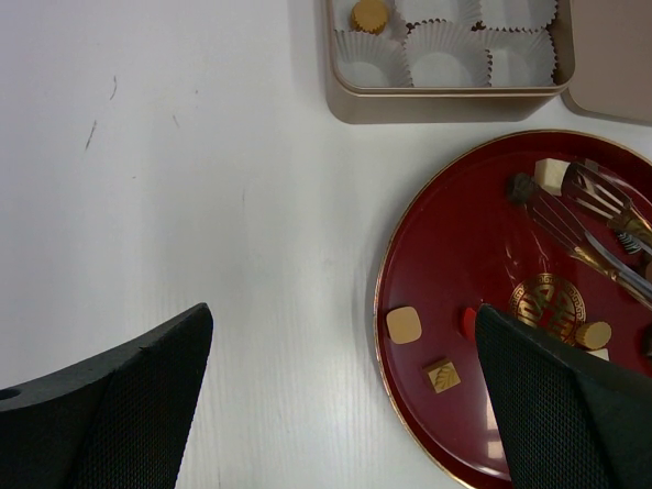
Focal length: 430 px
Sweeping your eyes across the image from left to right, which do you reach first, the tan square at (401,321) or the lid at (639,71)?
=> The tan square.
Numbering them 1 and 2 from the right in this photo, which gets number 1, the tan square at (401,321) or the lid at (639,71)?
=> The lid.
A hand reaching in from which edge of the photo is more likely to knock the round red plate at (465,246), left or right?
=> Right.
